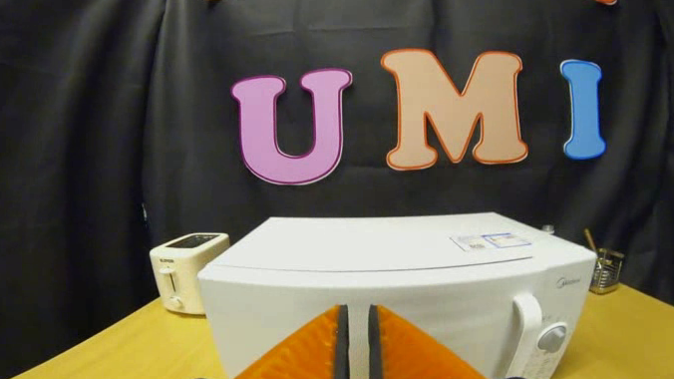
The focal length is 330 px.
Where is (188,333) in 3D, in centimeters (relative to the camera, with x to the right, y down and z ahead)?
(-28.0, 31.2, 49.9)

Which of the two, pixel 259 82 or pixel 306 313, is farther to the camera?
pixel 259 82

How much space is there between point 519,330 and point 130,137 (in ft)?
3.015

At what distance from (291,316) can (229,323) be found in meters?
0.061

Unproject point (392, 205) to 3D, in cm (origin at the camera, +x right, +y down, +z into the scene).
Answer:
(12.1, 4.2, 69.1)

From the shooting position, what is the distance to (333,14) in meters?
0.673

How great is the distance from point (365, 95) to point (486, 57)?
0.303m

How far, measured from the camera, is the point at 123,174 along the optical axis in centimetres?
69.7

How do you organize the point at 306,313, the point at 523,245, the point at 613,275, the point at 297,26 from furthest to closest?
the point at 297,26 > the point at 613,275 > the point at 523,245 > the point at 306,313

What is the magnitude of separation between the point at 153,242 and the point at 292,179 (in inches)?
18.17

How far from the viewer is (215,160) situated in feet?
2.569

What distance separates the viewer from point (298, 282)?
0.249 m

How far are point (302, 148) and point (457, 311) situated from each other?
0.559 metres

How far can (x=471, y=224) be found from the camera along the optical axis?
41.2 cm

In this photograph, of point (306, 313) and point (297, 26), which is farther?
point (297, 26)

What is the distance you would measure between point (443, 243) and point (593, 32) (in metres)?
0.836

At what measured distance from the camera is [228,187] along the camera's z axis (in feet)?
2.584

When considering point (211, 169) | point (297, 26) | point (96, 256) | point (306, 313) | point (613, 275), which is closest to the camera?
point (306, 313)

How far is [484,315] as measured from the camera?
0.239m

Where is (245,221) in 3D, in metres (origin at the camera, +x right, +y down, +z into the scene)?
(-0.235, 0.097, 0.796)

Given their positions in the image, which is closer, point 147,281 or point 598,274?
point 598,274

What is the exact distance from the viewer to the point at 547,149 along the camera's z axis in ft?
2.072

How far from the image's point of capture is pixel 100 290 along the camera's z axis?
564 millimetres
